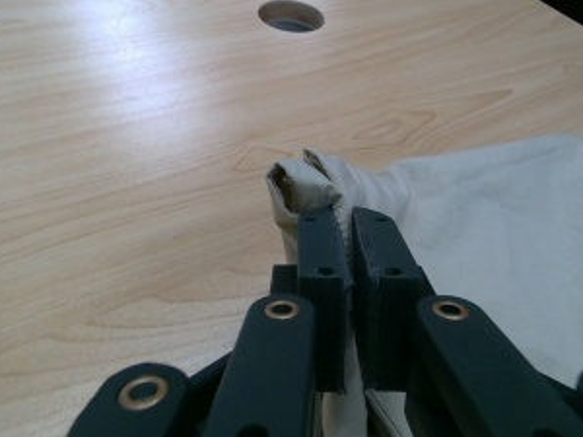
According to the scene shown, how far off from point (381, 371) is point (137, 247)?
125mm

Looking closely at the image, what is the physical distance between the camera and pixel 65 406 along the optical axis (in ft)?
0.438

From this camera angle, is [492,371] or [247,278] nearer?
[492,371]

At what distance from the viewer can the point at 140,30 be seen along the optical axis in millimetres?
278

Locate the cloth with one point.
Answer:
(306,183)

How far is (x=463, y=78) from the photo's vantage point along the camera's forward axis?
28.4 cm

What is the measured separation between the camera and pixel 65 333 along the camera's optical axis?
0.148 meters

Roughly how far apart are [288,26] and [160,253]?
0.210 metres

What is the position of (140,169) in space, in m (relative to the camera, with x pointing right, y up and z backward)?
(-0.071, 0.023, -0.200)

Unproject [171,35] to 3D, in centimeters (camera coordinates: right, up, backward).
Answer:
(-7.8, 12.0, -27.8)

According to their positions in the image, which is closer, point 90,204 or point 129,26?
point 90,204

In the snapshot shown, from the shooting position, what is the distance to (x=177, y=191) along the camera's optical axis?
7.64 inches

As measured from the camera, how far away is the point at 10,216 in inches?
6.94

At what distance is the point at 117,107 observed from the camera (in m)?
0.227

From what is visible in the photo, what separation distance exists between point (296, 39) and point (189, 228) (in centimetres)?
17.6

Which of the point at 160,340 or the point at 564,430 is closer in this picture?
the point at 564,430

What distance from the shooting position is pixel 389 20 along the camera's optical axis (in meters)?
0.328

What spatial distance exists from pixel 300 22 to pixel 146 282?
0.233m
